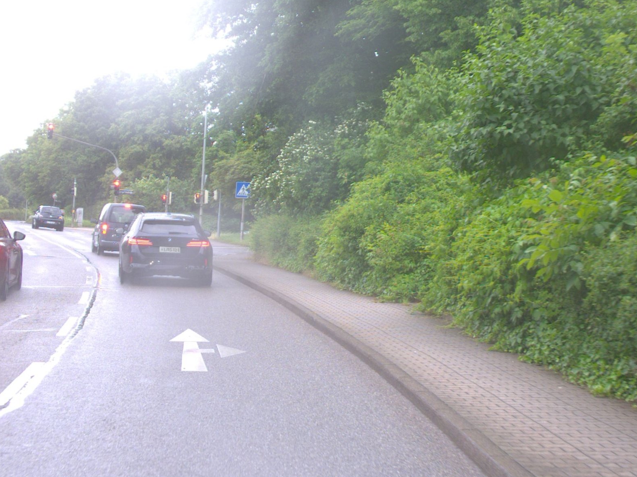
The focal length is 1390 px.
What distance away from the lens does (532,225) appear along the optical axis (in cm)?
1445

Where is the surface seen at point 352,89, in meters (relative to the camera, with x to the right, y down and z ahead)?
(1.11, -4.84, 45.45)

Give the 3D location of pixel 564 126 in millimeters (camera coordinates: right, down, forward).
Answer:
(2701, -1220, 15243)

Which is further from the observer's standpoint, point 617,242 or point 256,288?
point 256,288

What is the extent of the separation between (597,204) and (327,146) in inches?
1025

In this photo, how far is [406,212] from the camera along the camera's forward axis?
25293 mm

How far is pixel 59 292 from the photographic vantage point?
80.0ft

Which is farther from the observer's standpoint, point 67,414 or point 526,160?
point 526,160

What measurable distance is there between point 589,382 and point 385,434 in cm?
306

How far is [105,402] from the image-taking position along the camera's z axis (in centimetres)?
1111

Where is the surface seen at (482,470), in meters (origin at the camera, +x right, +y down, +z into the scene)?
(0.98, 1.38, 8.31)

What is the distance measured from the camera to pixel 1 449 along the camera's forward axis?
8.73 meters

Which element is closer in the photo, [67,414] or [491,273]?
[67,414]

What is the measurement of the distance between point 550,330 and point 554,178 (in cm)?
172

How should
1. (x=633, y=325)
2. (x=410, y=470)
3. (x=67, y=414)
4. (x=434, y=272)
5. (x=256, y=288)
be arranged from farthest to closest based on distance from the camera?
(x=256, y=288), (x=434, y=272), (x=633, y=325), (x=67, y=414), (x=410, y=470)

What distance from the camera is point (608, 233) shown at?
1247 cm

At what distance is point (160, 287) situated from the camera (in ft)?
88.2

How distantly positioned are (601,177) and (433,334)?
3353mm

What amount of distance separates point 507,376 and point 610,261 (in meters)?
1.44

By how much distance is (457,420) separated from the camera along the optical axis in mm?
9685

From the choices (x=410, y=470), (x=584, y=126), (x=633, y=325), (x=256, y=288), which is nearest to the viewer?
(x=410, y=470)

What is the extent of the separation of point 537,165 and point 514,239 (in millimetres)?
1702

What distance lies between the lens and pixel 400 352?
1432 centimetres
